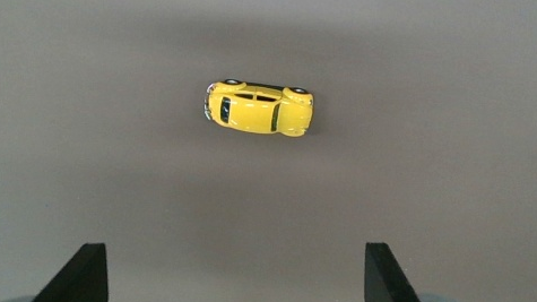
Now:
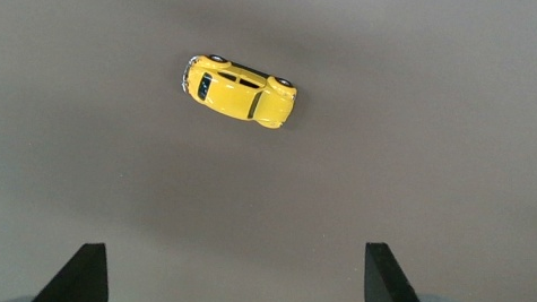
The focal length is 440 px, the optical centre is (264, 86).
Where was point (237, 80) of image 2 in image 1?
[255, 98]
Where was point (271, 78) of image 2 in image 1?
[286, 89]
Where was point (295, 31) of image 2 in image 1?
[299, 40]
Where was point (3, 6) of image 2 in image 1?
[31, 76]
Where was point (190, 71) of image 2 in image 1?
[210, 99]
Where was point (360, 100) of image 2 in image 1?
[375, 92]
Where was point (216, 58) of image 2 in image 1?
[231, 81]
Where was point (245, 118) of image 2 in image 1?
[270, 131]
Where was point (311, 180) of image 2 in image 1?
[346, 179]
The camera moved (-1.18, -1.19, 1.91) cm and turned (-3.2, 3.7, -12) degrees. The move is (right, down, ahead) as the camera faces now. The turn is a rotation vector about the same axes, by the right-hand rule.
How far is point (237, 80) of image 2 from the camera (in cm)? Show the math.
In image 1: (255, 98)
Lens distortion: small
With the camera's turn undone = (255, 98) rotated by (3.2, -3.7, 12) degrees = (227, 68)
Shift in y = 68 - 80 = -12 px
Pixels from centre = 68 - 86 = -18 px
Depth = (focal length * move down - pixels from centre * move ahead) / shift = (440 * (-1.19) - (-18) * 1.91) / (-12) = (-523.6 - (-34.38)) / (-12) = -489.22 / (-12) = 40.8 cm
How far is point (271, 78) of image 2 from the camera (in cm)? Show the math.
In image 1: (286, 89)
Lens distortion: small
With the camera's turn undone = (286, 89) rotated by (3.2, -3.7, 12) degrees = (259, 66)
Shift in x = 259 - 271 = -12 px
Pixels from centre = 259 - 264 = -5 px
Depth = (focal length * move right - pixels from centre * move ahead) / shift = (440 * (-1.18) - (-5) * 1.91) / (-12) = (-519.2 - (-9.55)) / (-12) = -509.65 / (-12) = 42.5 cm
